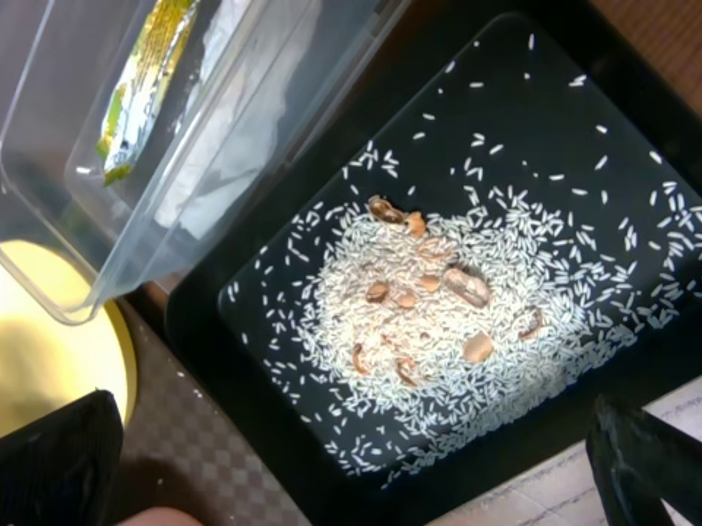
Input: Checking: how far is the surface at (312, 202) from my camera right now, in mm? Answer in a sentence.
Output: In camera coordinates, the surface at (312, 202) has a depth of 278 millimetres.
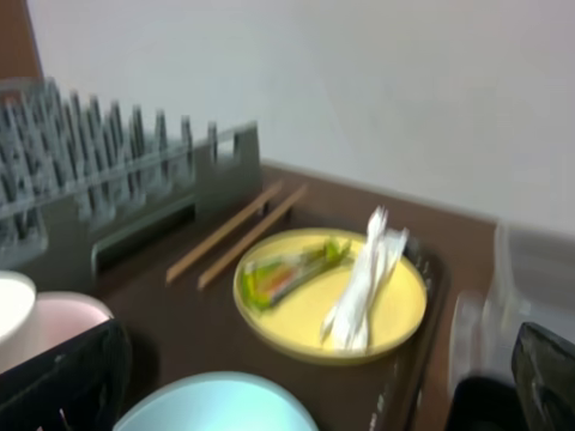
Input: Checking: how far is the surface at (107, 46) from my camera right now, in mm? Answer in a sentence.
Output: In camera coordinates, the surface at (107, 46) has a depth of 814 millimetres.
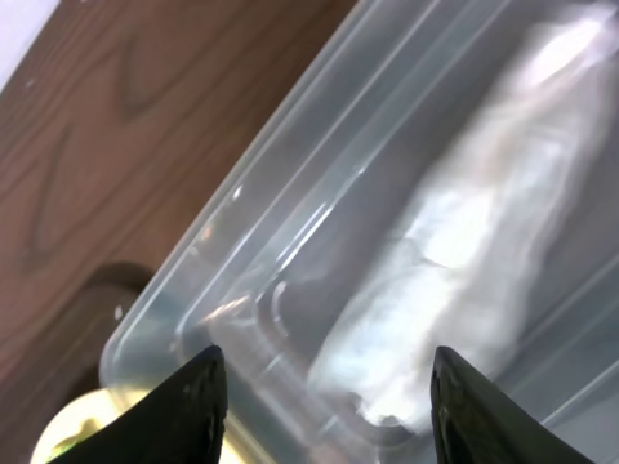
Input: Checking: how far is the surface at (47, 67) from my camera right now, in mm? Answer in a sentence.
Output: In camera coordinates, the surface at (47, 67) has a depth of 290 millimetres.
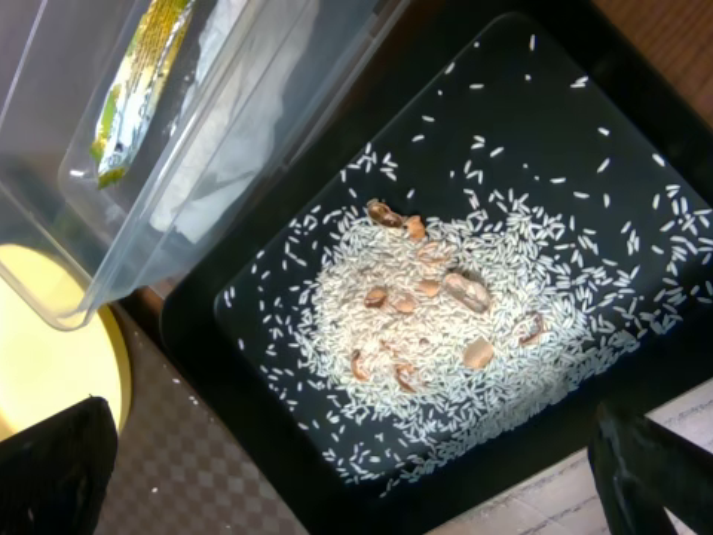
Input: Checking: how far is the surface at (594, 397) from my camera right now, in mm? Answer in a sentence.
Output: In camera coordinates, the surface at (594, 397) has a depth of 241 millimetres.
